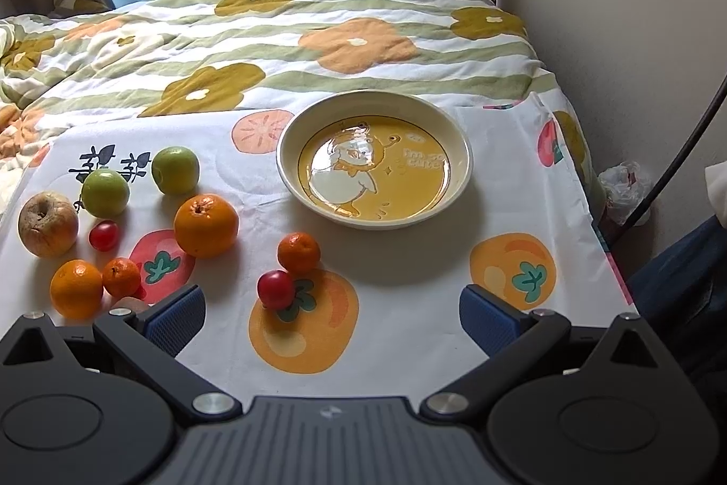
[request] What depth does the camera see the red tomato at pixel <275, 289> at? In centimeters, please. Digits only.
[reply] 31.4
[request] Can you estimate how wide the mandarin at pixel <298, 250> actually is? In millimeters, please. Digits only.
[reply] 37
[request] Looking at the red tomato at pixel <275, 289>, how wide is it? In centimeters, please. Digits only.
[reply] 3.1
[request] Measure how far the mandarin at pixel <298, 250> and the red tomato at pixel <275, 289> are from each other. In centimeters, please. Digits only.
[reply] 3.9
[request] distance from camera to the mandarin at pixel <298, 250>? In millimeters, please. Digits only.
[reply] 331
